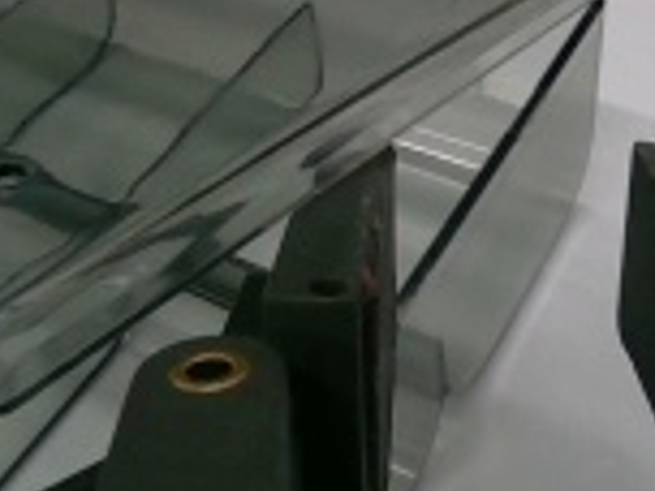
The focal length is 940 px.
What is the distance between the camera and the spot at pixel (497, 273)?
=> The camera is 0.144 m from the spot at pixel (497, 273).
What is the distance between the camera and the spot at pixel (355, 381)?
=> The camera is 0.075 m from the spot at pixel (355, 381).
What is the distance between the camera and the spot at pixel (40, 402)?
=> The camera is 0.168 m from the spot at pixel (40, 402).
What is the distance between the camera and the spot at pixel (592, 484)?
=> The camera is 0.142 m from the spot at pixel (592, 484).
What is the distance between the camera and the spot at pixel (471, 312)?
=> The camera is 0.139 m from the spot at pixel (471, 312).
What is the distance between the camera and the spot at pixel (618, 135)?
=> The camera is 0.188 m from the spot at pixel (618, 135).
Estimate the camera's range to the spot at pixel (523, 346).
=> The depth is 0.160 m.
